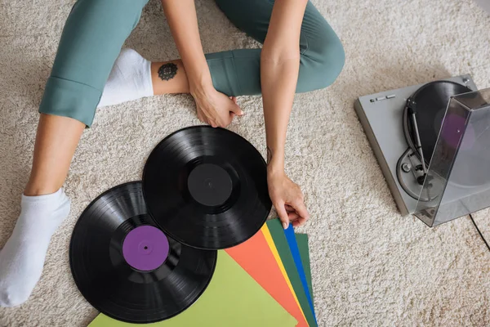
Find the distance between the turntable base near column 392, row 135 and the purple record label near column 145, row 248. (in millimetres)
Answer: About 650 mm, straight-line.
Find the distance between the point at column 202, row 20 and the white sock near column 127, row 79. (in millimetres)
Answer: About 280 mm, straight-line.
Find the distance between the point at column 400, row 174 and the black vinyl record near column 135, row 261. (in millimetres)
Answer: About 650 mm, straight-line.
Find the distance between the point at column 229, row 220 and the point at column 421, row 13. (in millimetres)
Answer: About 815 mm, straight-line.
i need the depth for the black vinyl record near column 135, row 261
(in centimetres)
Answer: Approximately 134.9 cm.
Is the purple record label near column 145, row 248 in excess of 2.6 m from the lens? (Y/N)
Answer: N
